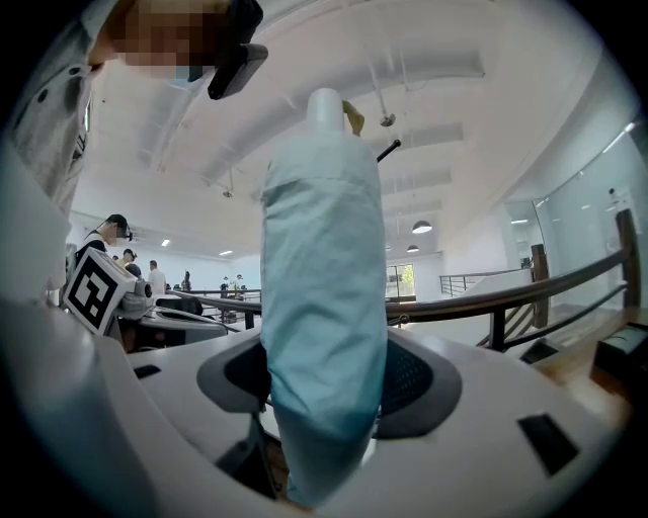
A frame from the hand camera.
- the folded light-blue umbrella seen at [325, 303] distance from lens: 6.8 centimeters
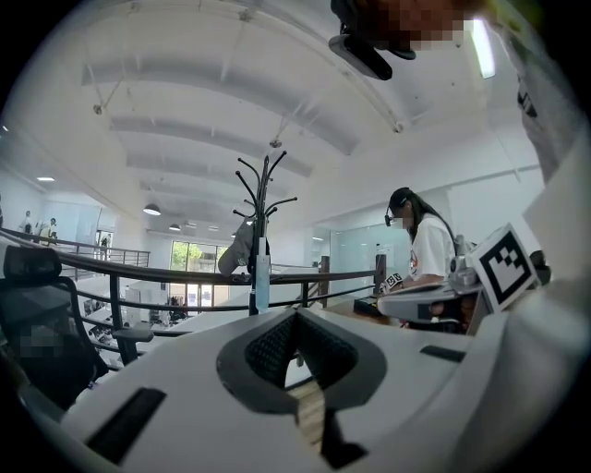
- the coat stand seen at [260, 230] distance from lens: 70.6 centimeters
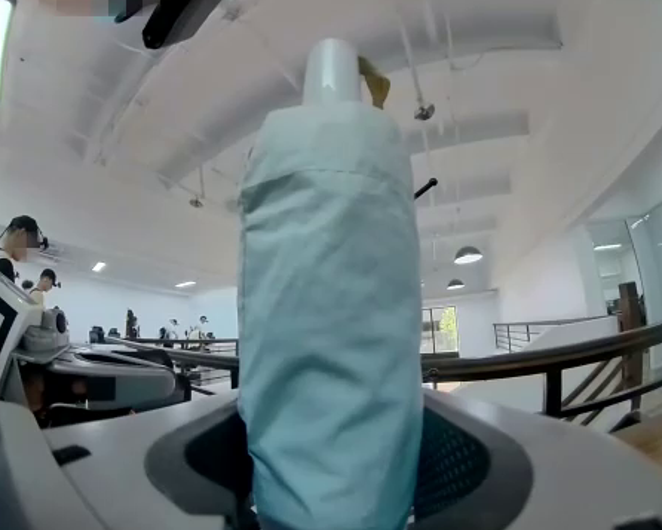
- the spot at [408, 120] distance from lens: 275.2 centimeters
